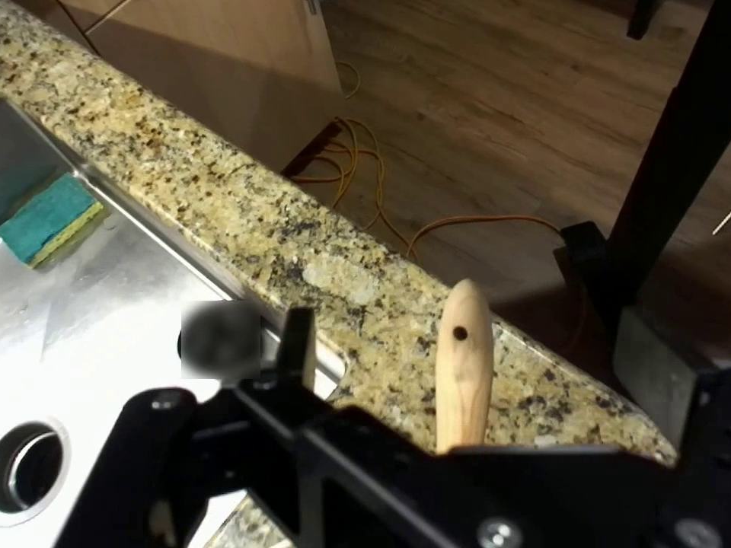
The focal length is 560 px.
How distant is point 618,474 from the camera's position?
91 millimetres

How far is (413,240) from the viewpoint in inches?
55.80

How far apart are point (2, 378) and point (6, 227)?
18.6 cm

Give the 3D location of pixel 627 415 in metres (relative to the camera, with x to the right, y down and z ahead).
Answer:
(0.167, 0.090, 0.355)

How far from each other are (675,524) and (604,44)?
178.9 cm

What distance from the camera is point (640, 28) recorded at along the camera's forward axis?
156.6 cm

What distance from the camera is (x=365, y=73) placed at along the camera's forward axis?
169.1cm

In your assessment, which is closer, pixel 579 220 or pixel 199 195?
pixel 199 195

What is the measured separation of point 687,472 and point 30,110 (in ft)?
2.15

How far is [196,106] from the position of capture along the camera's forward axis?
3.707 feet

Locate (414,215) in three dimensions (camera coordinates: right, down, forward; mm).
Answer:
(128, -153, 1449)

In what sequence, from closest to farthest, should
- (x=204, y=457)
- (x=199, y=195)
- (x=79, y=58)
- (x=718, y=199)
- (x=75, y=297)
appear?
(x=204, y=457)
(x=199, y=195)
(x=79, y=58)
(x=75, y=297)
(x=718, y=199)

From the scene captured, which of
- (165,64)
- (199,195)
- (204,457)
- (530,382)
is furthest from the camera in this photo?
(165,64)

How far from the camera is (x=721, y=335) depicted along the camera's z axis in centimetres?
120.0

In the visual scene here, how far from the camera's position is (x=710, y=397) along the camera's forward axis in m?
0.11

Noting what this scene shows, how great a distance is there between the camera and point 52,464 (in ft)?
1.91

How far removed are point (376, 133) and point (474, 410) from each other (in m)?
1.44

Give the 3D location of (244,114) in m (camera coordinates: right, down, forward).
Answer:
(-0.271, -0.356, 1.246)

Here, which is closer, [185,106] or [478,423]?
[478,423]

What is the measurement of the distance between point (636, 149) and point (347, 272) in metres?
1.26

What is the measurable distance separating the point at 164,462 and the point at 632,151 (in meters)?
1.55

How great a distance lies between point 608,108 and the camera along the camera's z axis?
1.49 meters

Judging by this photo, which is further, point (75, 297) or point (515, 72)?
point (515, 72)
